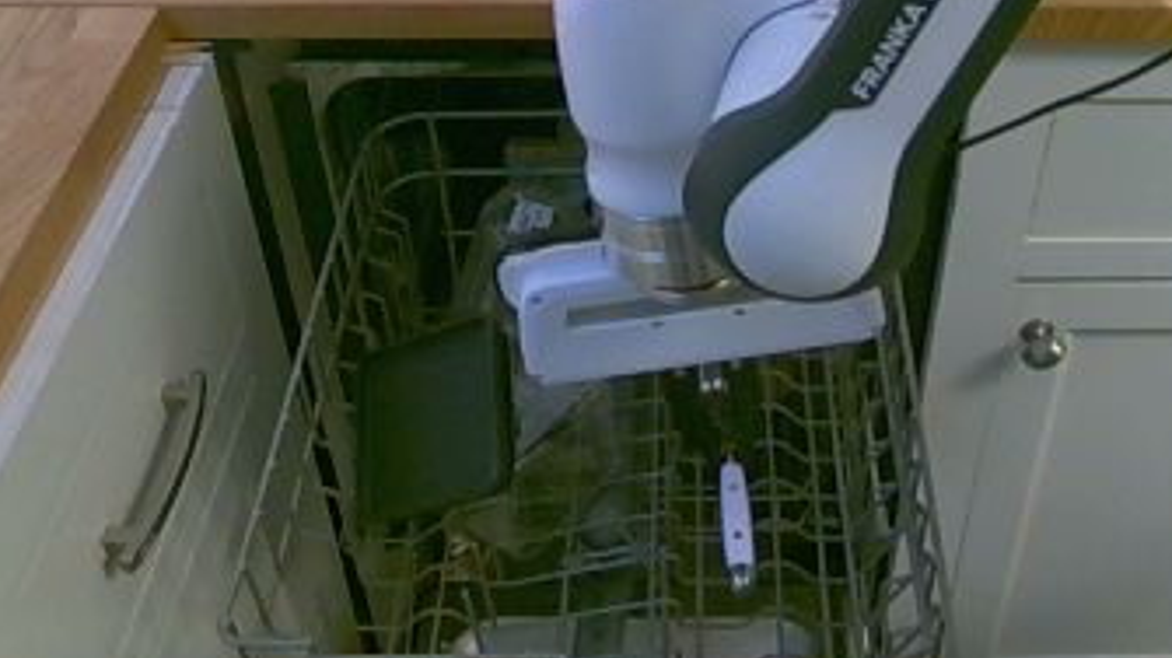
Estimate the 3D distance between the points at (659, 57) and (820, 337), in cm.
21.0
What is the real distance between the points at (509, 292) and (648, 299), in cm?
7.7
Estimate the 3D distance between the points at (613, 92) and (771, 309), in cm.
17.3
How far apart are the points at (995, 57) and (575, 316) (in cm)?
30.9
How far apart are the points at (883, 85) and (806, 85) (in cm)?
3.0
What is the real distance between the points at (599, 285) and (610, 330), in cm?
3.2
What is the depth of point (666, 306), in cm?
74.8
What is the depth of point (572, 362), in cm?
76.5
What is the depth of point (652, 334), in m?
0.756
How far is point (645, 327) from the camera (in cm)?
75.3
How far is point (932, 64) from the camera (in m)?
0.529
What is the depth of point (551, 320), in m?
0.749
